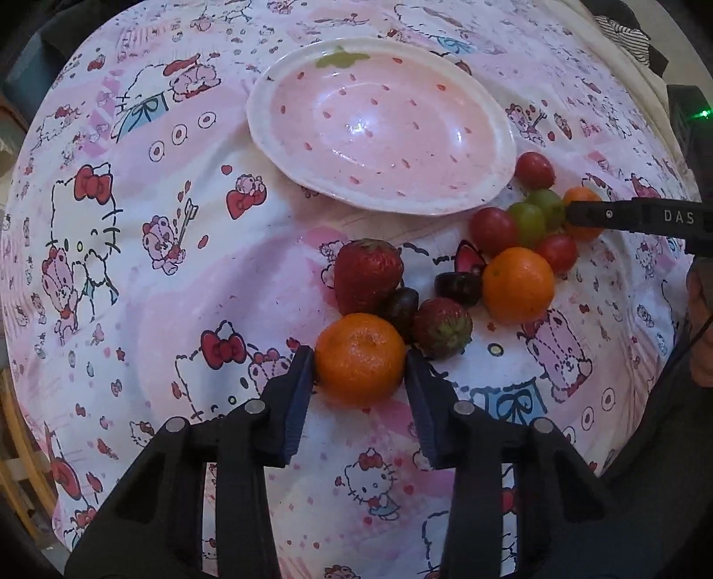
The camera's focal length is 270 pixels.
1. Please give distance of the green grapes at <532, 214> from the patterned cloth at <134, 276>.
26 cm
2. For point <568, 312> and the mandarin at <360, 358>, which is farther from the camera?
Point <568, 312>
3. Assess if the green grapes at <532, 214> is at a larger distance from the camera than the patterned cloth at <134, 276>. True or false?
True
